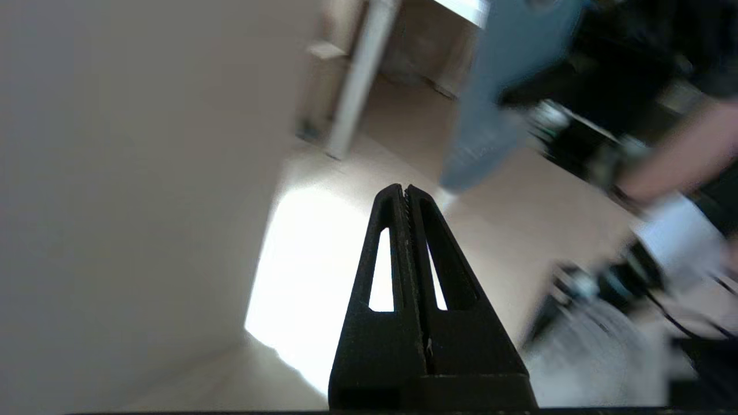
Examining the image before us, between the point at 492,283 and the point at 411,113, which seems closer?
the point at 492,283

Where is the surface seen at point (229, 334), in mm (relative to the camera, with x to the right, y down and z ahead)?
(-306, 263, 815)

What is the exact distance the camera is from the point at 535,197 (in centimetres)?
184.2

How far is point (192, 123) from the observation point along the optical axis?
390 mm

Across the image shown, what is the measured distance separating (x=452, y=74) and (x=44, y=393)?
214.6 centimetres

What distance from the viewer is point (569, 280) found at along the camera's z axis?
0.623 meters

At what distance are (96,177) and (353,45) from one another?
101.4 centimetres

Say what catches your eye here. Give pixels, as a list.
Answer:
- blurred sign [496, 98]

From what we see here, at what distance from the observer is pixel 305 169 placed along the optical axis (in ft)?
4.525

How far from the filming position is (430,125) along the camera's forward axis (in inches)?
74.70

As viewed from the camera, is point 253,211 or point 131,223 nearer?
point 131,223

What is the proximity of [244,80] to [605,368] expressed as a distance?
445mm

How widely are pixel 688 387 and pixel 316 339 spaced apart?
2.760 feet

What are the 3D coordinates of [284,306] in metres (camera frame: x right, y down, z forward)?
(-0.228, 0.251, 1.010)

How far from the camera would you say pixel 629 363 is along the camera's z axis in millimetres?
301

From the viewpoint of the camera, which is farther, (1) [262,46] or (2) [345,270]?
(2) [345,270]

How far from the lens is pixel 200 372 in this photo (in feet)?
2.744

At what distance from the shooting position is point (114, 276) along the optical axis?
0.479m
